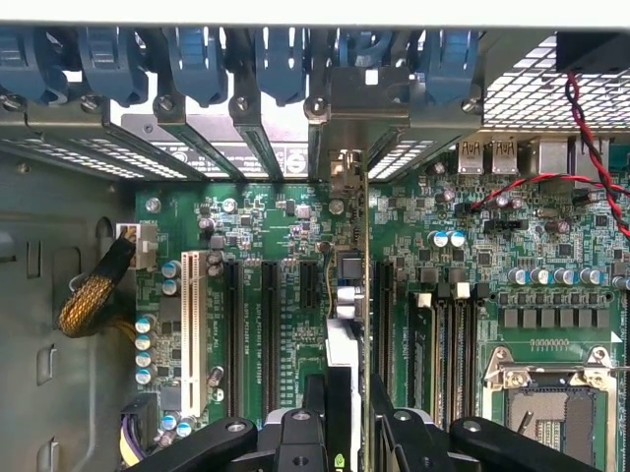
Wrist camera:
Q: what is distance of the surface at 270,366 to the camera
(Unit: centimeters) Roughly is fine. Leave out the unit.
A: 21
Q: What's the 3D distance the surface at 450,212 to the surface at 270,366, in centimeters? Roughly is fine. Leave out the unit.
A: 13
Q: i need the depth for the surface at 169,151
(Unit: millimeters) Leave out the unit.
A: 146
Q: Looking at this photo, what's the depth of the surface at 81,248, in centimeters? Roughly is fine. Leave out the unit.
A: 17
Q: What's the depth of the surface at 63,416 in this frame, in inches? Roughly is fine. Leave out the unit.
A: 6
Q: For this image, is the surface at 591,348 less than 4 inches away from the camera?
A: no
